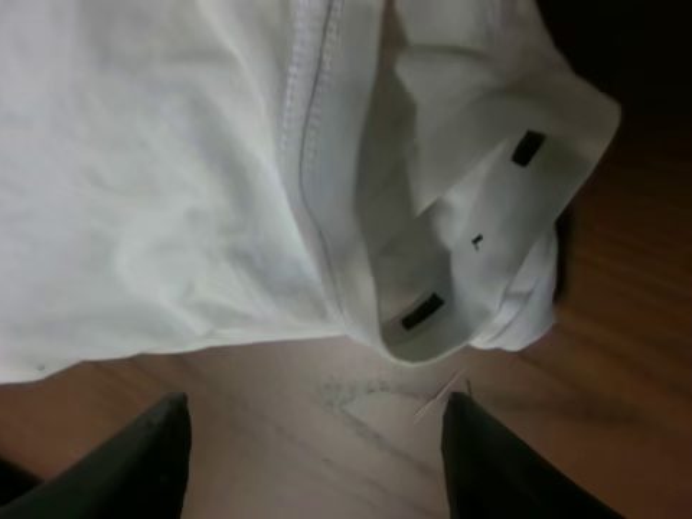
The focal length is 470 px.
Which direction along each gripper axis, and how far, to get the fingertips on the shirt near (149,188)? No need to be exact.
left 5 cm, then up 3 cm, then forward 6 cm
